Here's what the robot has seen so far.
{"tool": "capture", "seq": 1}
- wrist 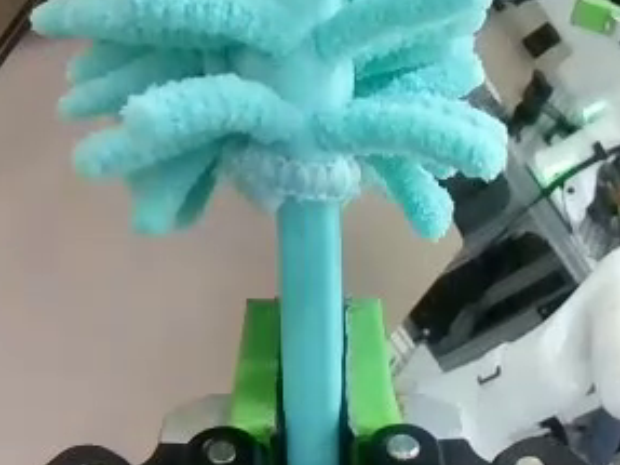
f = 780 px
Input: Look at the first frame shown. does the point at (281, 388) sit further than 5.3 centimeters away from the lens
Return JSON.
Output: {"estimate": true}
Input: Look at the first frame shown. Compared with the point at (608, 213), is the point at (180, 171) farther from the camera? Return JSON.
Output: {"estimate": false}
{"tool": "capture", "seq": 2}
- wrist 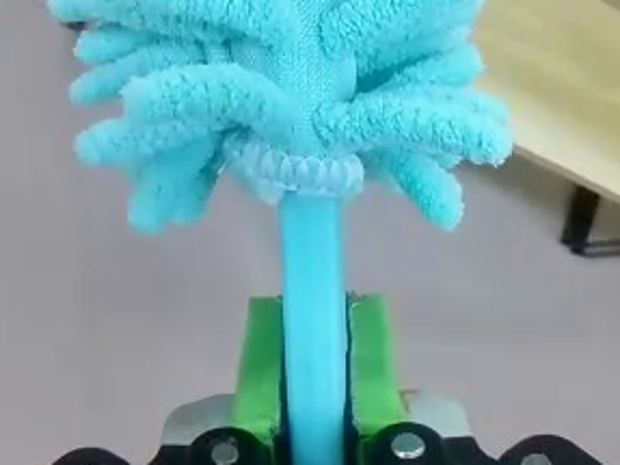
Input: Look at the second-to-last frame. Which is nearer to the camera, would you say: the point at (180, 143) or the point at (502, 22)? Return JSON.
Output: {"estimate": "point at (180, 143)"}
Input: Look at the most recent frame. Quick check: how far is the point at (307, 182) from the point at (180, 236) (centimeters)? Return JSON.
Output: {"estimate_cm": 42.2}
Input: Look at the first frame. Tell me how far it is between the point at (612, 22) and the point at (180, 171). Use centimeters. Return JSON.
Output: {"estimate_cm": 49.3}
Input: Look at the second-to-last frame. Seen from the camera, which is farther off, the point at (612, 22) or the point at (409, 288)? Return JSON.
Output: {"estimate": "point at (409, 288)"}
